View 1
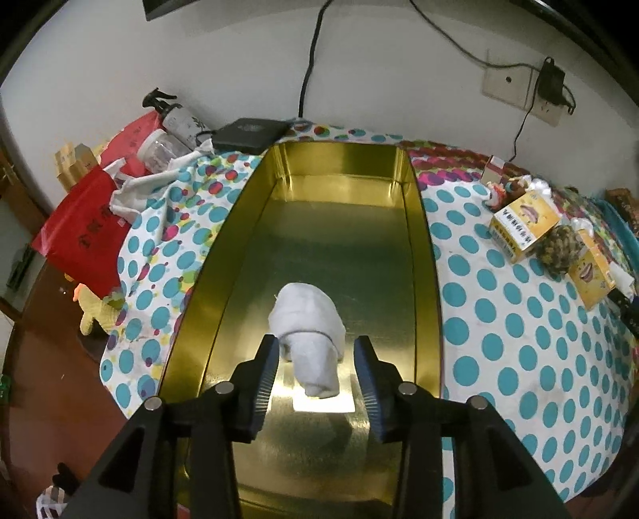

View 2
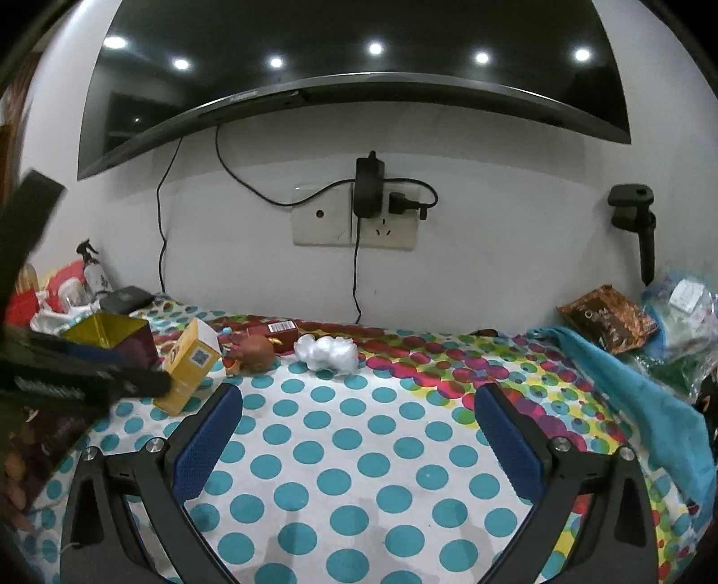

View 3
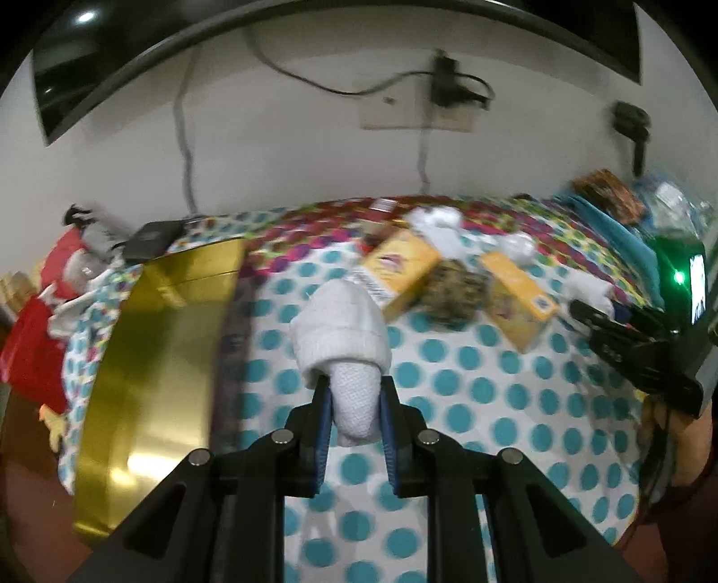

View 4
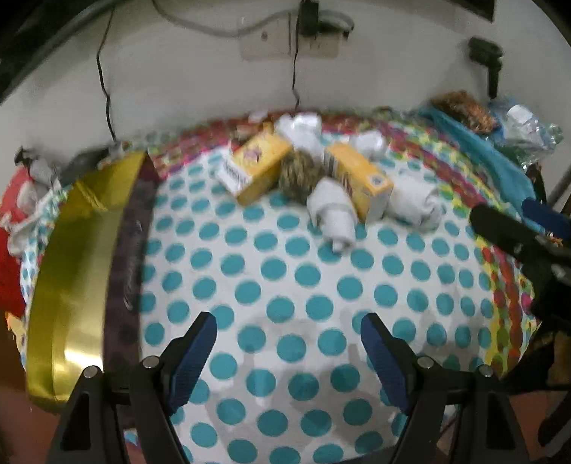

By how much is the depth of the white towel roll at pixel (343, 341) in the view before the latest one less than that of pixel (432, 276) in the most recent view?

93 mm

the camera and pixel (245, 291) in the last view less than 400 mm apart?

Yes

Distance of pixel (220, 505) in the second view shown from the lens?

About 136 mm

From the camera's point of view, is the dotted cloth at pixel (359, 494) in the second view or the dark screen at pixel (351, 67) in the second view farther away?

The dark screen

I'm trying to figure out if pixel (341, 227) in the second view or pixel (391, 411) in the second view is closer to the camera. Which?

Pixel (391, 411) in the second view

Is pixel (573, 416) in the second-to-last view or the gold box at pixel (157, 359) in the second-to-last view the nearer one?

Pixel (573, 416) in the second-to-last view

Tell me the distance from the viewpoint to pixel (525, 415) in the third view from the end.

About 78 mm

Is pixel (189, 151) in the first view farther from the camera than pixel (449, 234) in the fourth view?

Yes

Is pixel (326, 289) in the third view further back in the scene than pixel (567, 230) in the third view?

No

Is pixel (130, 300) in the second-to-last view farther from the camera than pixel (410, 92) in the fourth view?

No

